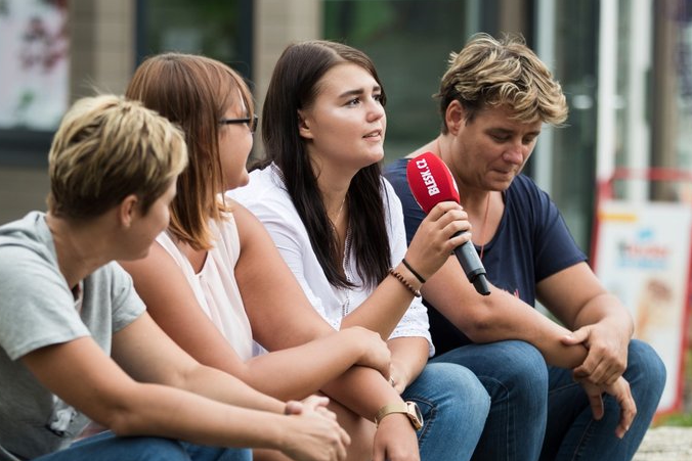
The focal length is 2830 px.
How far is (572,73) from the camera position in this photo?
14.3m

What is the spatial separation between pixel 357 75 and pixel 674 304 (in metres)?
6.63

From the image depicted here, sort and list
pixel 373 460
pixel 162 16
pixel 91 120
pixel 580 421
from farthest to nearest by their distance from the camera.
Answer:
pixel 162 16 > pixel 580 421 > pixel 373 460 > pixel 91 120

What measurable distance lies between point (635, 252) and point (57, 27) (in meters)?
2.79

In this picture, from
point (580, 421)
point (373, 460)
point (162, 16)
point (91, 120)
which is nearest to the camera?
point (91, 120)

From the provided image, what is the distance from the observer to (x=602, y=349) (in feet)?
20.9

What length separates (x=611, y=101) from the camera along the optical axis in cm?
1279

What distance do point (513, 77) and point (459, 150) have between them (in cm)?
26

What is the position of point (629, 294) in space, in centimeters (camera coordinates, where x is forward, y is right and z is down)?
(1275, 127, 29)

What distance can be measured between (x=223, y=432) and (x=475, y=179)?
7.20ft

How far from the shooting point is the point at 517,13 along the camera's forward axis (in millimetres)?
13818

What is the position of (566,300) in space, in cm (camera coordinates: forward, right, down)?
(700, 55, 17)

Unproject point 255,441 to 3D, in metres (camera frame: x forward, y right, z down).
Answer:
(4.63, -0.15, 0.34)

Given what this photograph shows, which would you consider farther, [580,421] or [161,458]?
[580,421]

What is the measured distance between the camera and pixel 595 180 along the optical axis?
44.6 ft

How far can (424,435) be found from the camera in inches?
228

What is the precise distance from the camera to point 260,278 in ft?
18.5

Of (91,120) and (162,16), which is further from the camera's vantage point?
(162,16)

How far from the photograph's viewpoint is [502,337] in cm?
635

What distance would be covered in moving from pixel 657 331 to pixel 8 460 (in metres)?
8.17

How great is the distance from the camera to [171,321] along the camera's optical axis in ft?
17.0

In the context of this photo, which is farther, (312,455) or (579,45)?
(579,45)

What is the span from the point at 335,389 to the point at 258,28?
6.53 m
